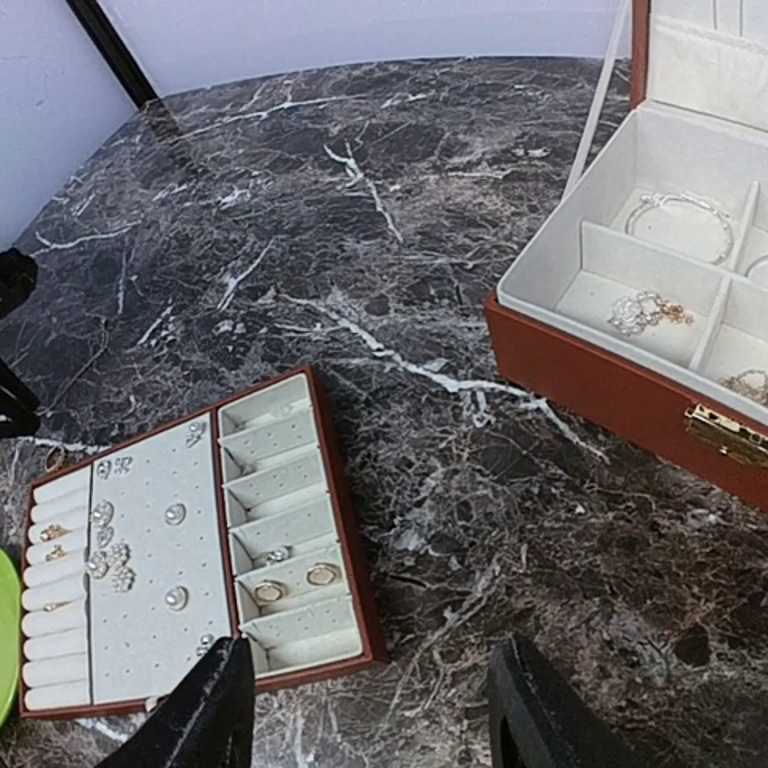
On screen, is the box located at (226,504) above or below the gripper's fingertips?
above
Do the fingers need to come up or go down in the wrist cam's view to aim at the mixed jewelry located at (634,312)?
up
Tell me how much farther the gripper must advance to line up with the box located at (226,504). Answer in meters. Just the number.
0.145
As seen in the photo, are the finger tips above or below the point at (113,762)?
above
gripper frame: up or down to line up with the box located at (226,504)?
down
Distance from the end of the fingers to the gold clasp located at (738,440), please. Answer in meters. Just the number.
0.151
